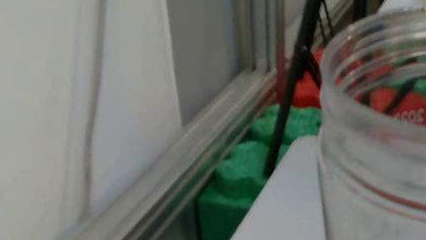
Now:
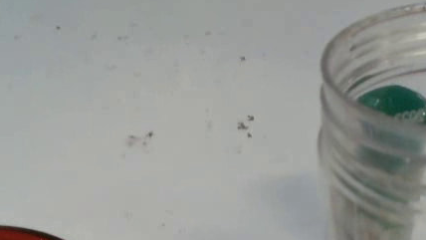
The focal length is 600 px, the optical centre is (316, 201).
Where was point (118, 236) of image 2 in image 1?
out of view
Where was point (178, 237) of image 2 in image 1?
out of view
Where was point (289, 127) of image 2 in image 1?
out of view
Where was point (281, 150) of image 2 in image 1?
out of view
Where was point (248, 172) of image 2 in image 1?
out of view
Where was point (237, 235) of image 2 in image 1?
out of view
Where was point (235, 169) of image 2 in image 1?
out of view
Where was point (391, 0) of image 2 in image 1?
out of view
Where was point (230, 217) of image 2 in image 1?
out of view
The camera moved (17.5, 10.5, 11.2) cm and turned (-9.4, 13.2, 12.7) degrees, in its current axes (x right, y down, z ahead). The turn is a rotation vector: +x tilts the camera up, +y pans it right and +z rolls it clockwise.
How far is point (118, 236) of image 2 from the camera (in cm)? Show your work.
In image 1: out of view, so can't triangulate
Depth ≈ 34.4 cm
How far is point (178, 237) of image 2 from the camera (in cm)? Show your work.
In image 1: out of view, so can't triangulate
Depth ≈ 34.1 cm
